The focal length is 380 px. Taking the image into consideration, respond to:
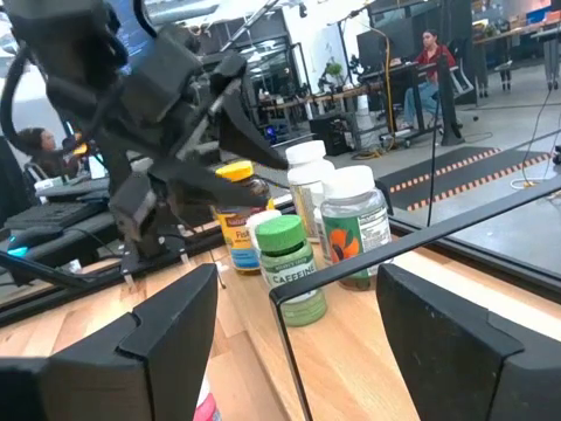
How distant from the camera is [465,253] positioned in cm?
45.7

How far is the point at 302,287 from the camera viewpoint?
0.494 ft

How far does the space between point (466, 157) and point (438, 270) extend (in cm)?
342.8

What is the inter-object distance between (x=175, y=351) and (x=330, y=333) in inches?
11.61

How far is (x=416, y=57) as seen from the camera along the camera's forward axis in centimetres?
378.9

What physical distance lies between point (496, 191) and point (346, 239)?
2796mm

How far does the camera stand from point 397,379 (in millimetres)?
280

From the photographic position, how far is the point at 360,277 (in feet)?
1.288

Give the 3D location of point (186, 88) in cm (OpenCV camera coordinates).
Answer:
(-7.3, -9.4, 28.9)

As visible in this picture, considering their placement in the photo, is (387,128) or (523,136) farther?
(387,128)

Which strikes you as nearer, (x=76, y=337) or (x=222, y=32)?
(x=76, y=337)

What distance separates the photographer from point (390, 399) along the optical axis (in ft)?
0.870

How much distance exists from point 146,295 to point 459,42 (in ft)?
14.571

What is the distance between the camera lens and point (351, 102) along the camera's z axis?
4.305 m

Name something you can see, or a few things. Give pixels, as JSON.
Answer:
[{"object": "shelf", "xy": [421, 239]}, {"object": "green-capped bottle", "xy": [292, 269]}]

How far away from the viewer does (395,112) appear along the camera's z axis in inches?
161.24

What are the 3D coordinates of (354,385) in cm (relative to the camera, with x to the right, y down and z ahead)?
(5.6, 13.1, 28.4)

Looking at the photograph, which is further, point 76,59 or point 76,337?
point 76,337
